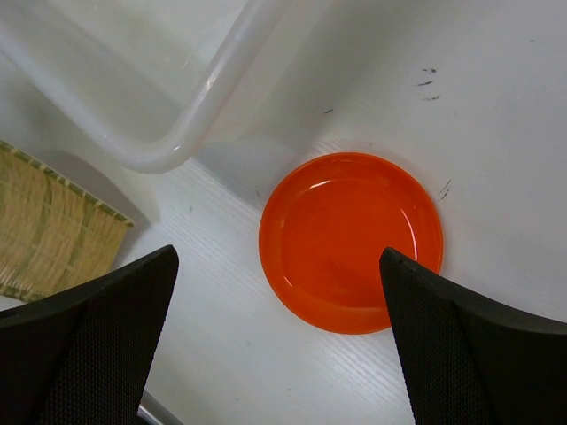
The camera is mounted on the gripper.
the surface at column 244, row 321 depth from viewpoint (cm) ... 33.1
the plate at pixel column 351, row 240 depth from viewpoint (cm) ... 29.6
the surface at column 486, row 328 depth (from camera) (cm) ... 6.8
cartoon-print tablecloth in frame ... no
